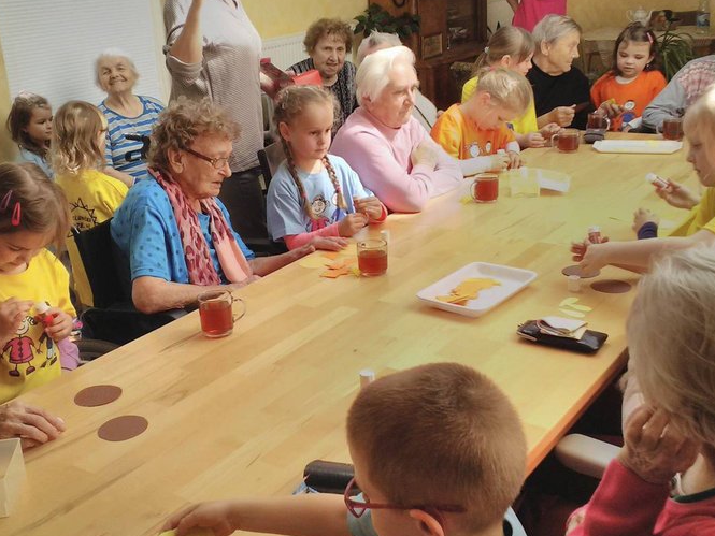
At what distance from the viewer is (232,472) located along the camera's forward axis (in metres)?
1.46

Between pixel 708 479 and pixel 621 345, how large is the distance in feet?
2.55

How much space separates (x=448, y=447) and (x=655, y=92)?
428 centimetres

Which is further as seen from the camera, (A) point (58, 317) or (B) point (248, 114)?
(B) point (248, 114)

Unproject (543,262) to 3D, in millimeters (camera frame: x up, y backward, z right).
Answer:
(16, -2402, 542)

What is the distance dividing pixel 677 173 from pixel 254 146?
177 cm

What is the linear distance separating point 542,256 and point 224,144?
3.33 feet

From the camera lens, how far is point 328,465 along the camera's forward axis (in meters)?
1.40

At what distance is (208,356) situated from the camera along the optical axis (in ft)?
6.23

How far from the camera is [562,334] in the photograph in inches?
73.8

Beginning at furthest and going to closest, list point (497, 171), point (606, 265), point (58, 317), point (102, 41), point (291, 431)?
1. point (102, 41)
2. point (497, 171)
3. point (606, 265)
4. point (58, 317)
5. point (291, 431)

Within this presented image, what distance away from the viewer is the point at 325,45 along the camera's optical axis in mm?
4610

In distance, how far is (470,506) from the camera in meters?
1.02

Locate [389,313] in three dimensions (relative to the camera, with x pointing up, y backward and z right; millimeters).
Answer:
(-114, -2080, 81)

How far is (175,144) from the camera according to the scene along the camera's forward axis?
8.03 feet

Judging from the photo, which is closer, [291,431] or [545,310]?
[291,431]

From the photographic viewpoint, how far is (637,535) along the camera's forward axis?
1178 mm

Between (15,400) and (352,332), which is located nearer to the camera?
(15,400)

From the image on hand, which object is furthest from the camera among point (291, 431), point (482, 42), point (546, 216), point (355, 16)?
point (482, 42)

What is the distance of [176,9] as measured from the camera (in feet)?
10.5

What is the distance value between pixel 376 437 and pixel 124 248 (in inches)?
65.1

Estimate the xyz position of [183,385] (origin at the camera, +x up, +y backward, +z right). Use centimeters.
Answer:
(-25, -177, -38)

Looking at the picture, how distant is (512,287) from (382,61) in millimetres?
1370
